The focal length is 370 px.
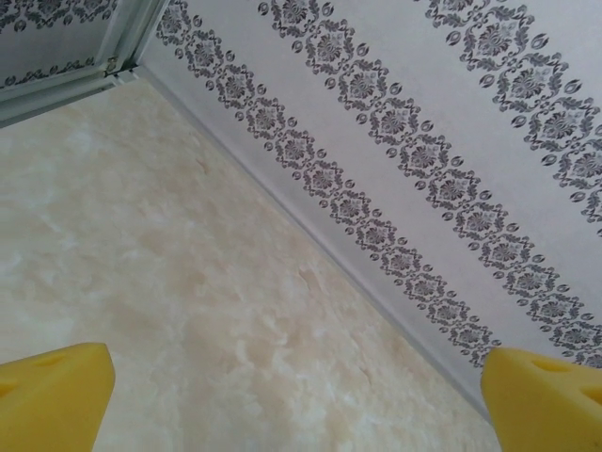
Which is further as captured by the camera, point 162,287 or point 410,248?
point 410,248

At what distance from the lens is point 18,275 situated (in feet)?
1.016

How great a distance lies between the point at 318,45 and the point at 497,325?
19.36 inches

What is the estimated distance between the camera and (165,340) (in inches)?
14.27

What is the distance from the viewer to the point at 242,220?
505 millimetres

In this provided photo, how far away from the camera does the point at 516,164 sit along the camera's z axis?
44.2 centimetres

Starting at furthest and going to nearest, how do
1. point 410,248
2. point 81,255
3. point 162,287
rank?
1. point 410,248
2. point 162,287
3. point 81,255

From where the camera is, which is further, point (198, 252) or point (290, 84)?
point (290, 84)

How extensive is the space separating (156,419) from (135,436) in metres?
0.021

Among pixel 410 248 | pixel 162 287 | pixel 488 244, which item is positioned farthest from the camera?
pixel 410 248

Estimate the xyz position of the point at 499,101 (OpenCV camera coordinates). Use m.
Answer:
(0.230, -0.144, 0.412)

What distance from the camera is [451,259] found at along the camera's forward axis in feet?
1.786

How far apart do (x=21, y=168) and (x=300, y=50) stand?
1.097 ft

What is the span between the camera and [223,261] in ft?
1.486

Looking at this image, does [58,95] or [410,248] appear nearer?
[58,95]

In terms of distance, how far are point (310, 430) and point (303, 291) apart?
17.3cm

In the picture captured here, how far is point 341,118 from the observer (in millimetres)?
488

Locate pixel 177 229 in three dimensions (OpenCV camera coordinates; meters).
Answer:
(-0.137, 0.000, 0.433)

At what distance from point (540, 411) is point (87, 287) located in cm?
36.0

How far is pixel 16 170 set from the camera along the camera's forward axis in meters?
0.349

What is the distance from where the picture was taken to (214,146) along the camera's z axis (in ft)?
1.791

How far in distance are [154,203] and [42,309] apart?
162 mm

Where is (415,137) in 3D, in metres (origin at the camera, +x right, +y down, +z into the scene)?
(0.153, -0.115, 0.468)
